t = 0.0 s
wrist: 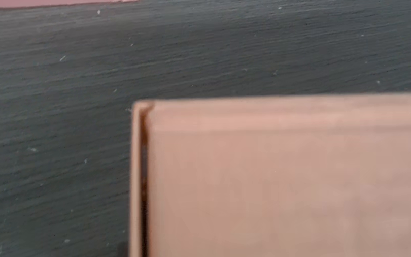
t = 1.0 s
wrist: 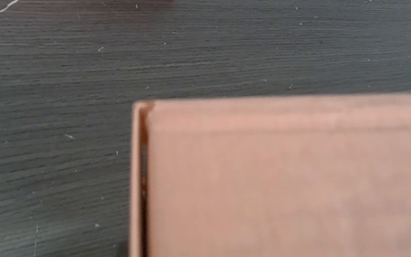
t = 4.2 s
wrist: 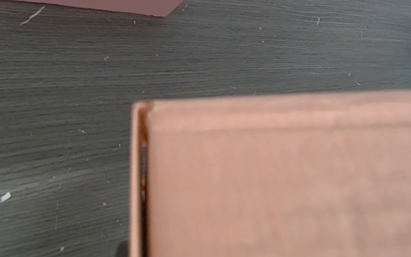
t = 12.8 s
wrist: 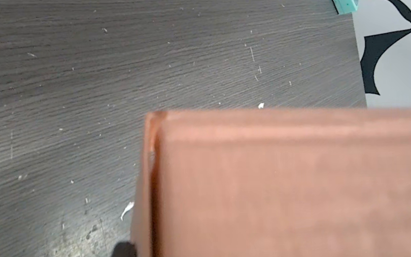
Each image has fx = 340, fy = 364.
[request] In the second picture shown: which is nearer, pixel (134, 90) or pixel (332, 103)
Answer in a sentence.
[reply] It's pixel (332, 103).
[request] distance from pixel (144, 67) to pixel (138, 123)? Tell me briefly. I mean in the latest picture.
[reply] About 4.3 cm apart.
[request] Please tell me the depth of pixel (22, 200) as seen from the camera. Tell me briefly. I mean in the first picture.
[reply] Looks like 17.6 cm.
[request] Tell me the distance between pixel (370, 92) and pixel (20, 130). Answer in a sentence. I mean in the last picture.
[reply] I'd say 72.7 cm.
